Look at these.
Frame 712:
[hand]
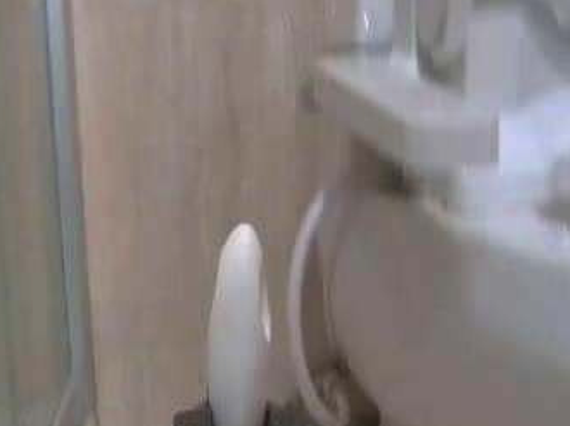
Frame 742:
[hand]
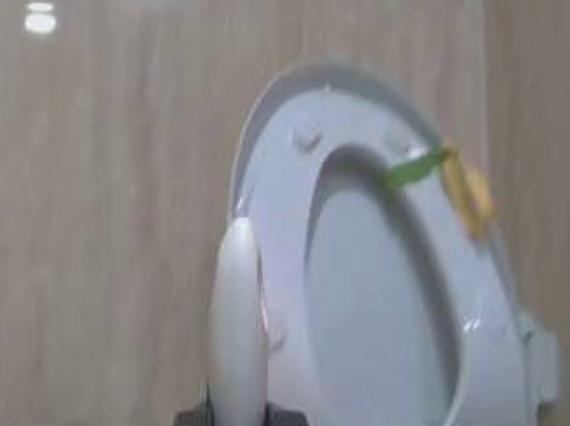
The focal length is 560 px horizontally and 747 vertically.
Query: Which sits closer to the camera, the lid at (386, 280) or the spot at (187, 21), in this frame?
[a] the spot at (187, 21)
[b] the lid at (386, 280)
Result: b
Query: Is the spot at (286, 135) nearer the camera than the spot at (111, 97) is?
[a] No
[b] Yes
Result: b
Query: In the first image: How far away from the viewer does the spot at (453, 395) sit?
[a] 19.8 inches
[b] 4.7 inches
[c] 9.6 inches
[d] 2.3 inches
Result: a
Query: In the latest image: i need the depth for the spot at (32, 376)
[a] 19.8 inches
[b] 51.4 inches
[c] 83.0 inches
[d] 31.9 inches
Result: d
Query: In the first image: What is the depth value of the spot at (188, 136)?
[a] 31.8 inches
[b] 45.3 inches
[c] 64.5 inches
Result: a
